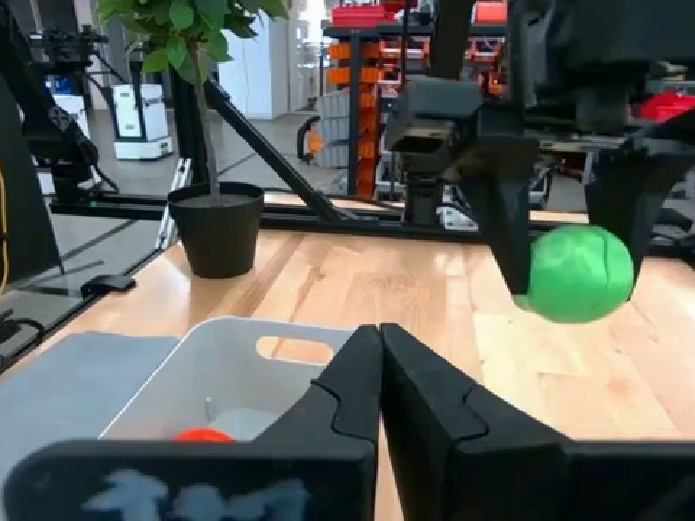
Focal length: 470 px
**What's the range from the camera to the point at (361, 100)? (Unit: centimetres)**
The point at (361, 100) sits about 278.0 cm away.

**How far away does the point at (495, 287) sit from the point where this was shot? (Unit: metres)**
Roughly 0.595 m from the viewpoint.

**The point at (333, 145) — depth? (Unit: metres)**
The camera is 2.998 m from the point at (333, 145).

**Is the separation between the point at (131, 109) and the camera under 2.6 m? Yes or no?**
No

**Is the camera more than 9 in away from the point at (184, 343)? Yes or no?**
Yes

